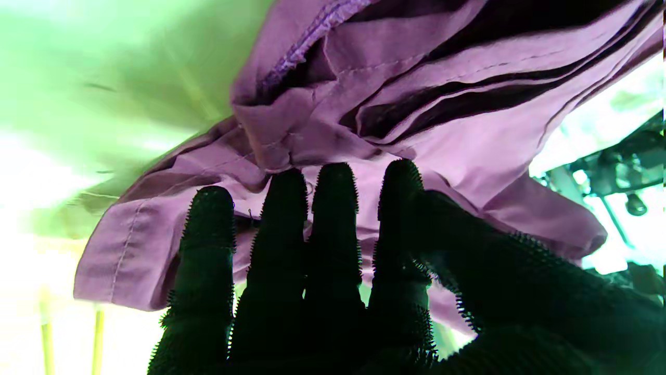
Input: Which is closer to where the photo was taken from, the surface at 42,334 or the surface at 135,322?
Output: surface at 42,334
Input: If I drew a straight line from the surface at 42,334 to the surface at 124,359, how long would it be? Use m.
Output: 0.119
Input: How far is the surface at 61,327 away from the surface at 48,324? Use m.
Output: 0.017
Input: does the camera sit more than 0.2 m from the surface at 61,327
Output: yes
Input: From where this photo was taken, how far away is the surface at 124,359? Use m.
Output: 0.456
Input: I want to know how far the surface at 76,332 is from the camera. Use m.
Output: 0.425
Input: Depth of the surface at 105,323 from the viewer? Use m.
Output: 0.455
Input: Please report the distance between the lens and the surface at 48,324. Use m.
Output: 0.404
